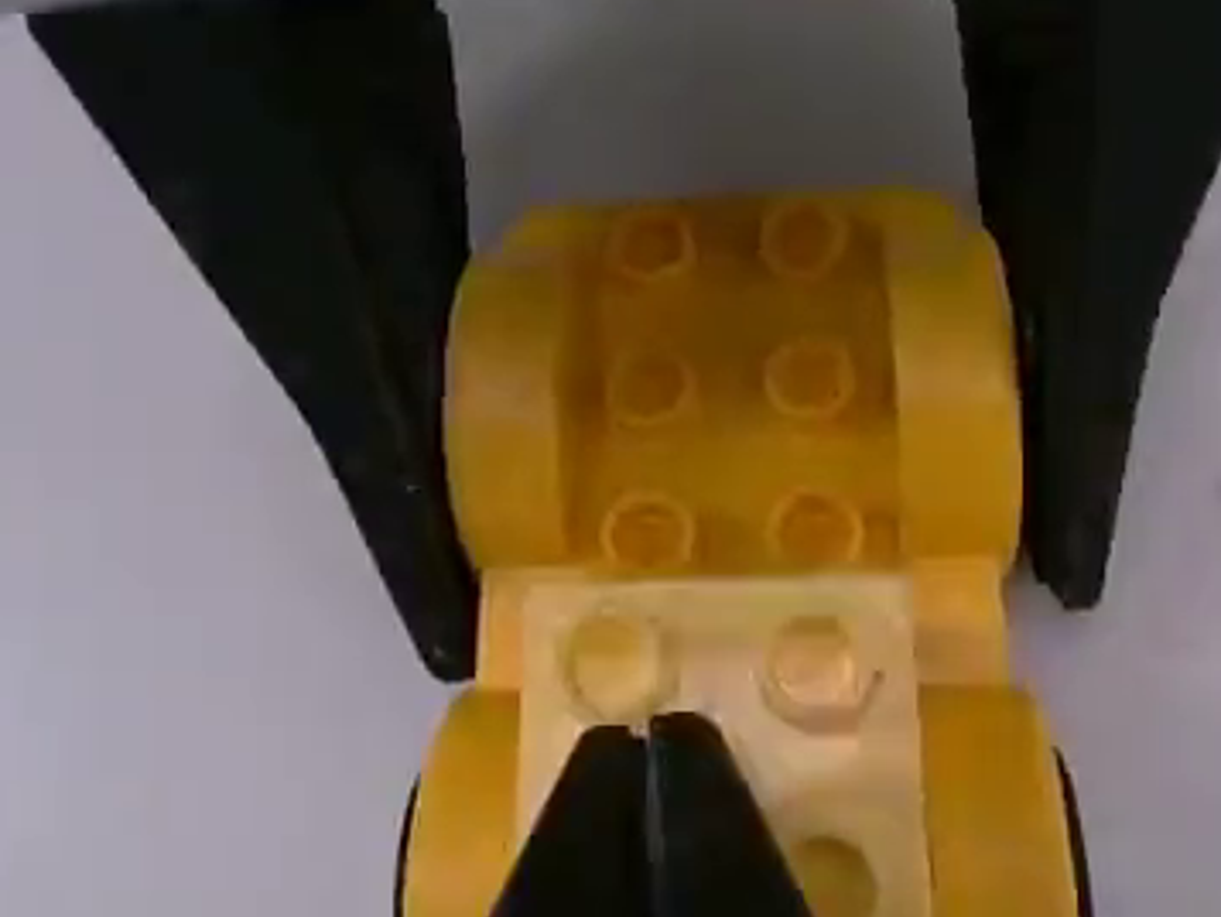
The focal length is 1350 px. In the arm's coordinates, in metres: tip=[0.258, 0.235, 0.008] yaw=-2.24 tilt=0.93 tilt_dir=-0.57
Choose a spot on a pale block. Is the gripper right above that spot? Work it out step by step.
Pale block: at (726, 665)
Going straight down, the gripper lands at: (713, 854)
Gap right in the image ~ 0.005 m
Gap up in the image ~ 0.010 m
Image right, in the arm's axes = (cos(yaw), sin(yaw)) = (cos(-2.24), sin(-2.24)) = (-0.620, -0.784)
Image up, in the arm's axes = (-sin(yaw), cos(yaw)) = (0.784, -0.620)
Move = gap right * image right + gap up * image up = 0.005 * (-0.620, -0.784) + 0.010 * (0.784, -0.620) = (0.005, -0.010) m
New position = tip + move = (0.258, 0.235) + (0.005, -0.010) = (0.263, 0.225) m
Distance to move = sqrt(0.005**2 + (-0.010)**2) = 0.011 m
Lined up (within 0.02 m)? 0.011 < 0.02, so yes
